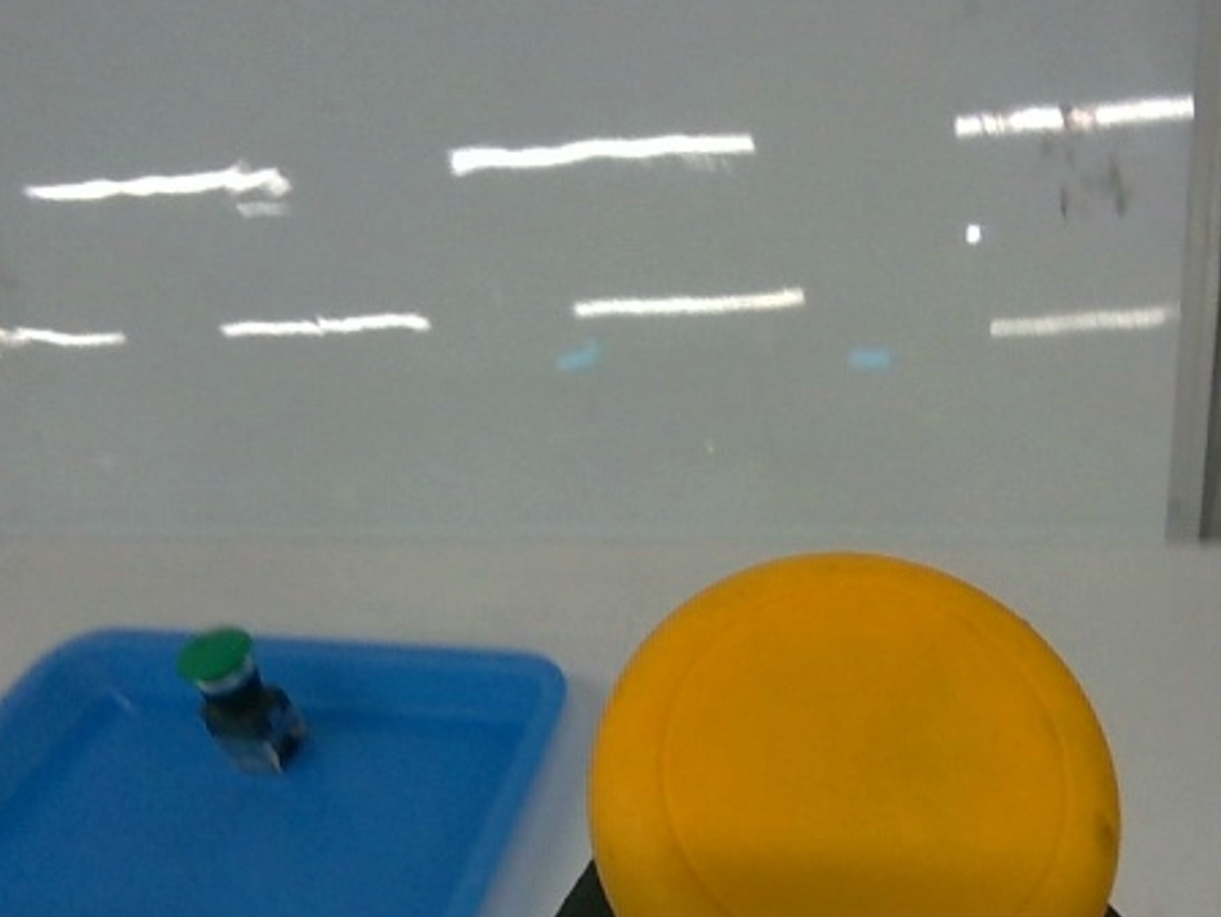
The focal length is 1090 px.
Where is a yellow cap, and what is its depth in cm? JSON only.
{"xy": [858, 820], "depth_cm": 7.1}
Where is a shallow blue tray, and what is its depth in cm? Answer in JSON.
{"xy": [69, 847], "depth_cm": 54.9}
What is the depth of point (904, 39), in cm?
59.0
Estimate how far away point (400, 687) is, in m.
0.585
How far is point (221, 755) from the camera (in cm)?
58.4
